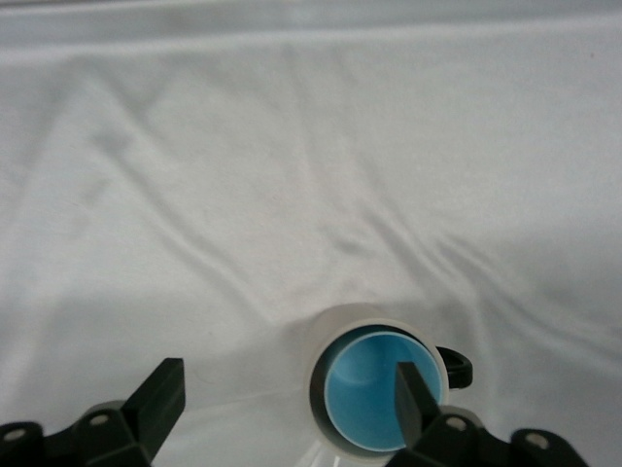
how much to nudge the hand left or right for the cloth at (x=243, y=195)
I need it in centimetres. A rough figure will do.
left by 5cm

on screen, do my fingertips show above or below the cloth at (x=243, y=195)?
below

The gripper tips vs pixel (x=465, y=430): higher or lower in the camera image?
higher

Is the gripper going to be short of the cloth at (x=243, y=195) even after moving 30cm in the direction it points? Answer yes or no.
no

